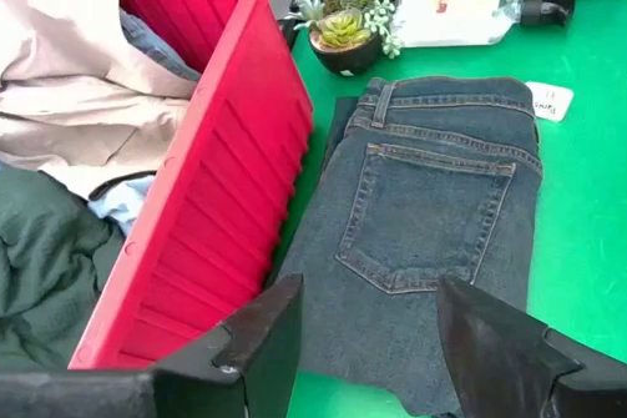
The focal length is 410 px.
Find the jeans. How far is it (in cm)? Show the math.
Location: (419, 216)
Opposite edges: (319, 185), (528, 276)
Size in pixels = √((528 - 319)² + (276 - 185)²) = 228 px
Actual size ≈ 21.5 cm
Depth = focal length × actual size / size in pixels = 410 × 21.5 / 228 = 38.7 cm
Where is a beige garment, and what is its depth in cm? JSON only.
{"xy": [54, 99], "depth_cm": 44.3}
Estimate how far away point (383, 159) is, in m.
0.422
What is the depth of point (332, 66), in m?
0.547
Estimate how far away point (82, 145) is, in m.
0.480
